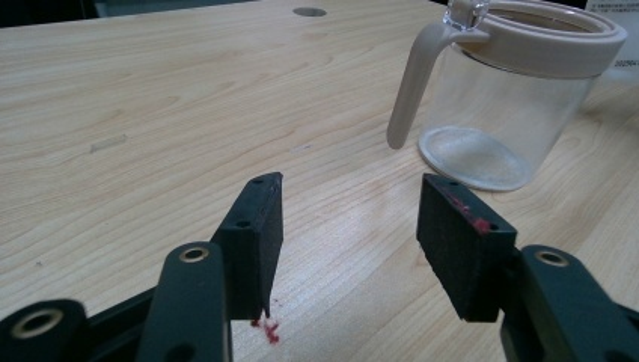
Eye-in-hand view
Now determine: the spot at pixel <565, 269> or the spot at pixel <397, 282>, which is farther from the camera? The farther one is the spot at pixel <397, 282>.
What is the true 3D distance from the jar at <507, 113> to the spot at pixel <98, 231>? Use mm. Best guess: 217 millimetres.
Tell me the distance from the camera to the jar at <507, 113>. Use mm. Approximately 172 millimetres.
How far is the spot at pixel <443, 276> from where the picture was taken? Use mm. It's about 87 millimetres away.
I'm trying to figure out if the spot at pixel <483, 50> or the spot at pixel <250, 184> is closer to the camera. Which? That's the spot at pixel <250, 184>.
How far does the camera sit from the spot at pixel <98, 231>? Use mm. It's 160 millimetres away.
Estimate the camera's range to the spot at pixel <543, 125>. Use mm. The depth is 173 millimetres.
